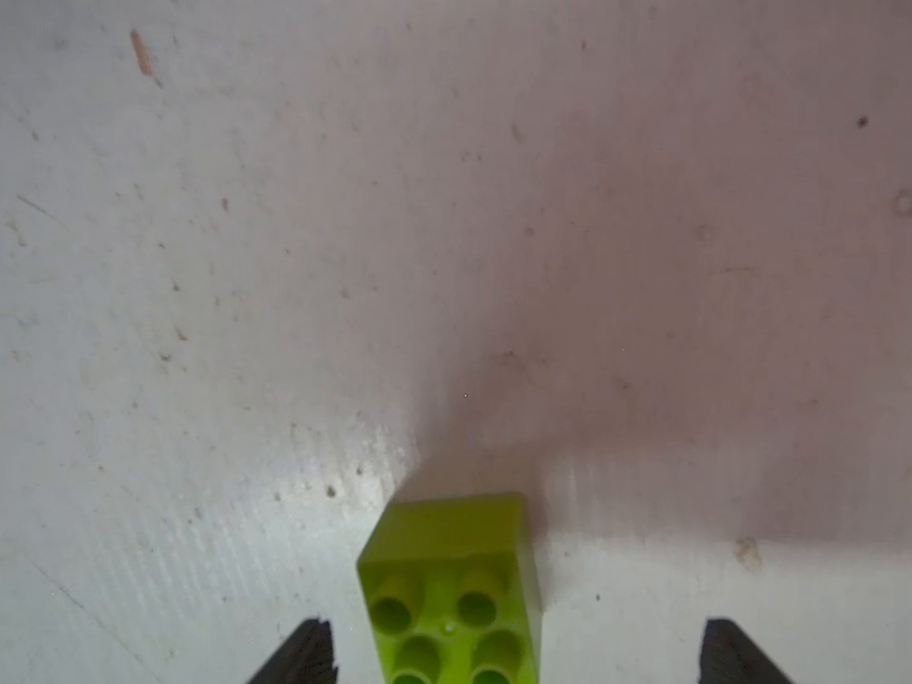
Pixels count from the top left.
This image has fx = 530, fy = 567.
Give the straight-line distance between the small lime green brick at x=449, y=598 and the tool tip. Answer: Roughly 14 mm.
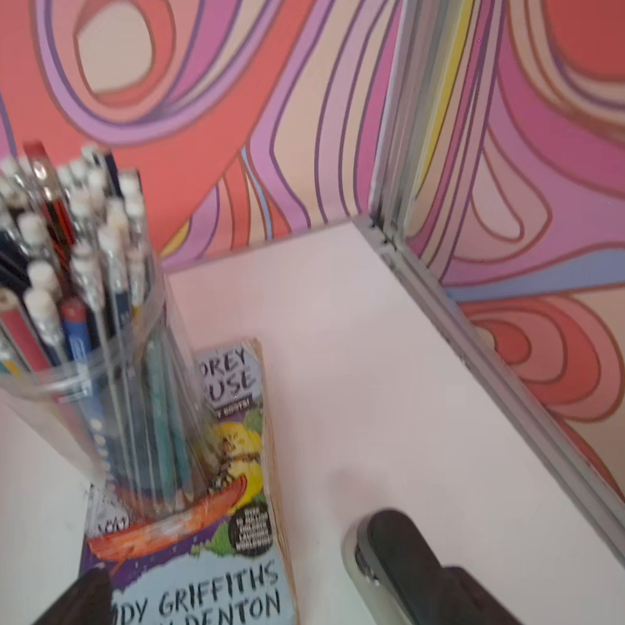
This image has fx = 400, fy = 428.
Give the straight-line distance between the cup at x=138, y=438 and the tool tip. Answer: Roughly 120 mm.
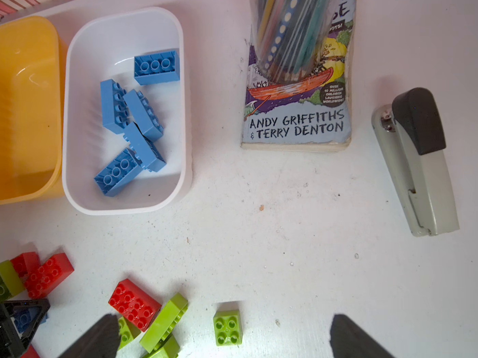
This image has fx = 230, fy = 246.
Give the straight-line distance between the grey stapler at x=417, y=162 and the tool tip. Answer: Roughly 267 mm.
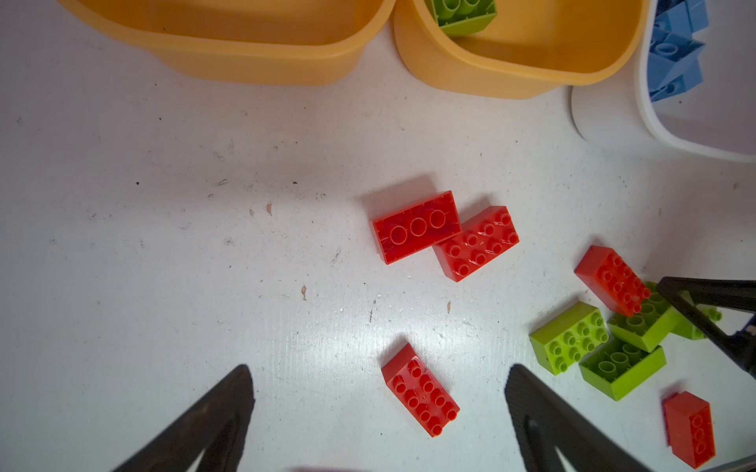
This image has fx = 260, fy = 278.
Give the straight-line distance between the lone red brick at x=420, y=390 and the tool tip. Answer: Roughly 139 mm.
